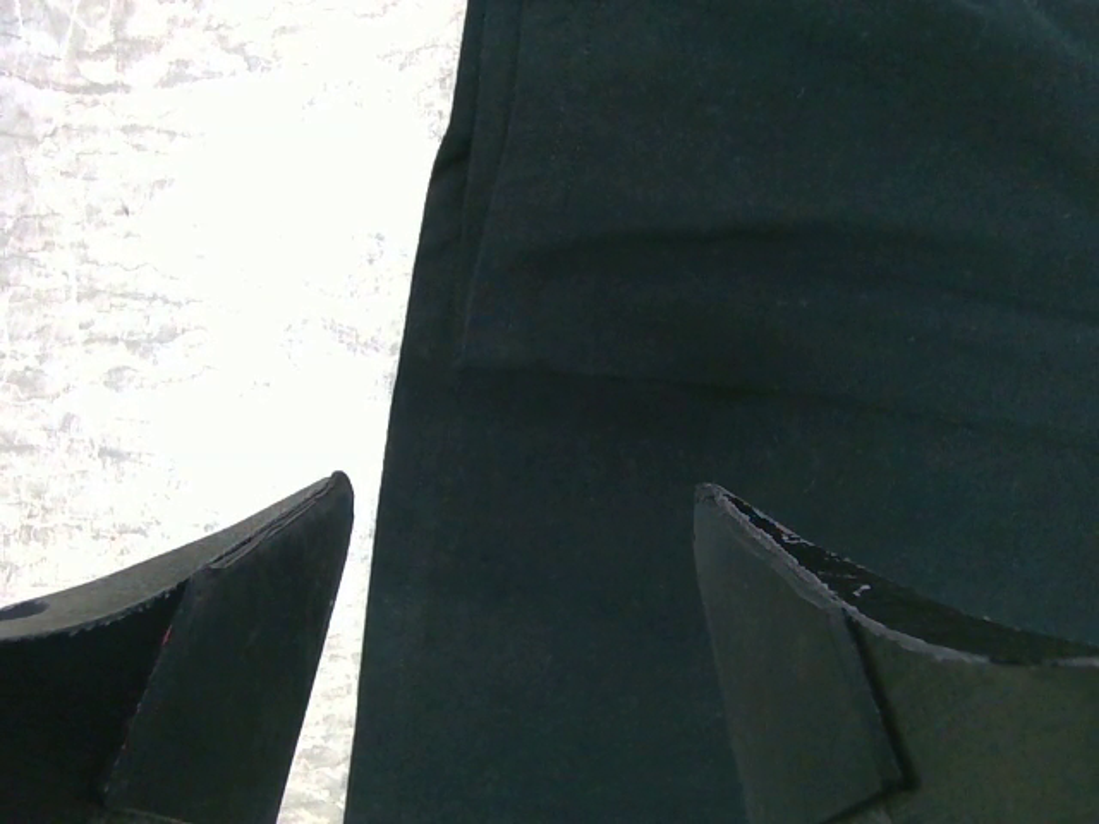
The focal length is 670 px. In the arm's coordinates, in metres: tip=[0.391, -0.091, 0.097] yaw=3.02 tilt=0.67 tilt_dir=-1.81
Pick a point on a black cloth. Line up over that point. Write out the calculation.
Black cloth: at (765, 249)
Spot straight below the gripper: (508, 417)
Offset right in the picture: about 0.083 m
Offset up in the picture: about 0.056 m
Picture right, in the arm's axes = (cos(yaw), sin(yaw)) = (cos(3.02), sin(3.02)) = (-0.993, 0.121)
Picture up, in the arm's axes = (-sin(yaw), cos(yaw)) = (-0.121, -0.993)
Move = offset right * picture right + offset up * picture up = 0.083 * (-0.993, 0.121) + 0.056 * (-0.121, -0.993) = (-0.089, -0.046) m
Goal = tip + move = (0.391, -0.091) + (-0.089, -0.046) = (0.302, -0.137) m
Distance to move = sqrt((-0.089)^2 + (-0.046)^2) = 0.100 m
Lined up already (within 0.02 m)? 0.100 >= 0.02, so no
